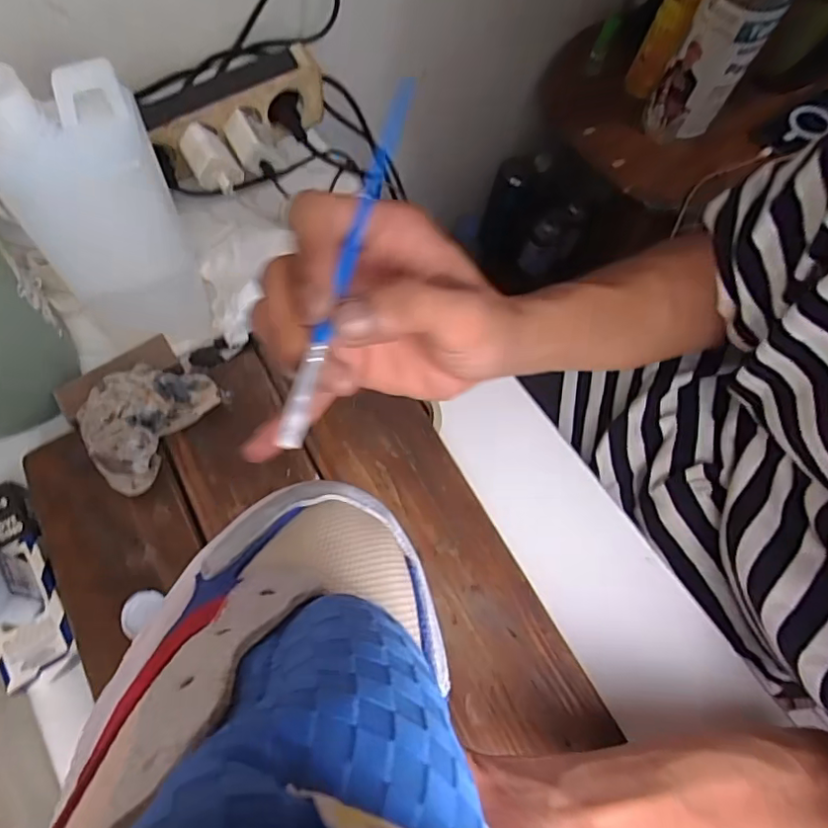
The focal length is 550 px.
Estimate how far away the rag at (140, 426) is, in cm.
39.0
